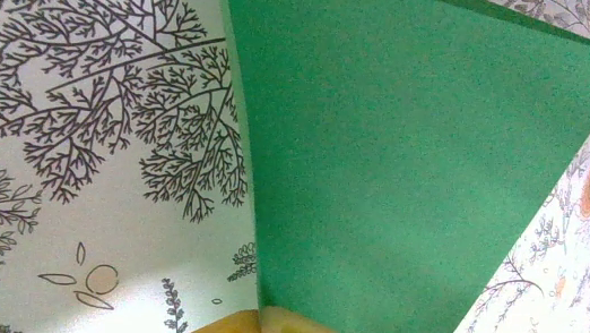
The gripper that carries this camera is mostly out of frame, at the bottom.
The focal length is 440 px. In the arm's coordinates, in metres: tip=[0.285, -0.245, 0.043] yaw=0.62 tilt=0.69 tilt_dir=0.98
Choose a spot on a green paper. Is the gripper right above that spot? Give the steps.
Green paper: at (416, 121)
Spot straight below the gripper: (197, 284)
Gap right in the image ≈ 0.048 m
Gap up in the image ≈ 0.042 m
Image right, in the arm's axes = (cos(yaw), sin(yaw)) = (cos(0.62), sin(0.62)) = (0.814, 0.581)
Image up, in the arm's axes = (-sin(yaw), cos(yaw)) = (-0.581, 0.814)
Move = gap right × image right + gap up × image up = 0.048 × (0.814, 0.581) + 0.042 × (-0.581, 0.814) = (0.015, 0.062) m
Goal = tip + move = (0.285, -0.245) + (0.015, 0.062) = (0.300, -0.183) m
Length of the move = √(0.015² + 0.062²) = 0.064 m
Lined up (within 0.02 m)? 0.064 ≥ 0.02, so no
